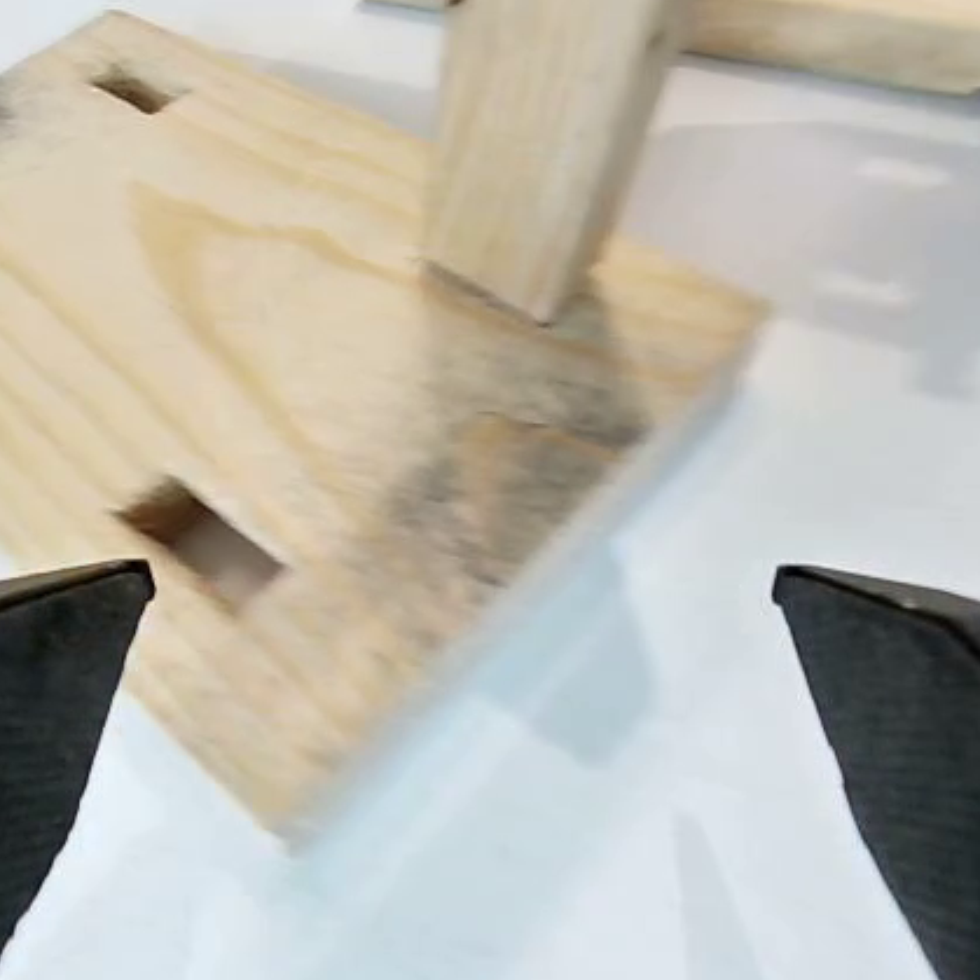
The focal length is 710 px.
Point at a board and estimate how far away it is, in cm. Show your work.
Pixel: (129, 291)
Opposite edges: (5, 547), (412, 140)
Size in the image = sqrt((412 - 5)^2 + (547 - 140)^2) = 576 px
Real size: about 14.7 cm
Distance = focal length * real size / size in the image = 710 * 14.7 / 576 = 18.1 cm
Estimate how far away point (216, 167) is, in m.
0.20
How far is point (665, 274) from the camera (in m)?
0.17
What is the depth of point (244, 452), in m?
0.15
